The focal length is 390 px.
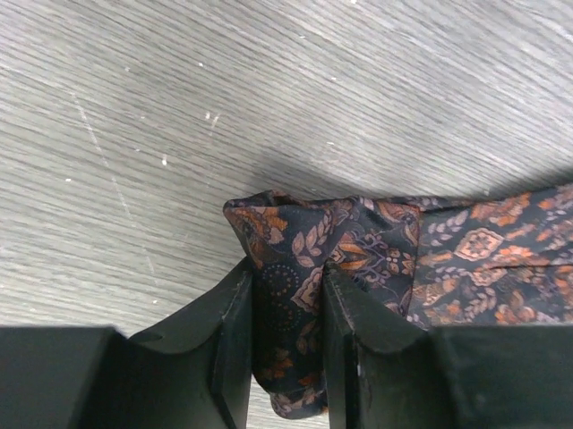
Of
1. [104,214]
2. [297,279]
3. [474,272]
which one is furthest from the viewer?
[474,272]

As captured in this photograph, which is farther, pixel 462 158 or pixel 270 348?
pixel 462 158

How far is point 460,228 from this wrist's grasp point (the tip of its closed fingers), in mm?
80

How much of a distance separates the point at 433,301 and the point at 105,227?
14.4cm

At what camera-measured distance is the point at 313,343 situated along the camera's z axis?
0.402 feet

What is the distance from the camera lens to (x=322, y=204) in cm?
15.0

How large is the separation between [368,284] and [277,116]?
7.1 centimetres

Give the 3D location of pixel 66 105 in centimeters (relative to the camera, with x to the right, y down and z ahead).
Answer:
(-7.1, -3.5, 12.6)

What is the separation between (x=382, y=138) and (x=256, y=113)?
5.0 cm

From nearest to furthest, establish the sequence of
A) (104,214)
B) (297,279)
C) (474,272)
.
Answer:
1. (297,279)
2. (104,214)
3. (474,272)

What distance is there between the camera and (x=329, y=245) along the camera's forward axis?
0.427 ft

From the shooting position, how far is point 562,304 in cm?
18.7

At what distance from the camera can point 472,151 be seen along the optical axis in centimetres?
16.1

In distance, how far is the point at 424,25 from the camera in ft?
0.455

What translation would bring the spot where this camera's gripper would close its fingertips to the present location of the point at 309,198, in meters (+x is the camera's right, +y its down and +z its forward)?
(0.009, -0.026, 0.005)

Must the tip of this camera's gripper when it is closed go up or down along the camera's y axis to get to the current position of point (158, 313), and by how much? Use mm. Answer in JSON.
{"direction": "down", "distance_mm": 21}

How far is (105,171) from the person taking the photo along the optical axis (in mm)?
136

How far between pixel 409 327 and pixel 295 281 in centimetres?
4.5

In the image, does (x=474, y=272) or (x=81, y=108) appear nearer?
(x=81, y=108)

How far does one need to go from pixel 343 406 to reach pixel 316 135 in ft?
0.325

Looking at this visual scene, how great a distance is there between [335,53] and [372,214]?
0.199ft

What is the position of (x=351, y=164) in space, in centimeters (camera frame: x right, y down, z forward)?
(2.6, -2.0, 15.3)

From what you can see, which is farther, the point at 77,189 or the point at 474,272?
the point at 474,272

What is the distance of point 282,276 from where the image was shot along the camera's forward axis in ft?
0.387

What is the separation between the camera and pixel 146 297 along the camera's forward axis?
0.513 ft

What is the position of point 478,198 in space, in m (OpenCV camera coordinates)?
(0.086, -0.007, 0.170)

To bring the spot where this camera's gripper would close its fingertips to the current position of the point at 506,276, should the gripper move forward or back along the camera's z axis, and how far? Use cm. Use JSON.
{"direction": "forward", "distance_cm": 3.2}
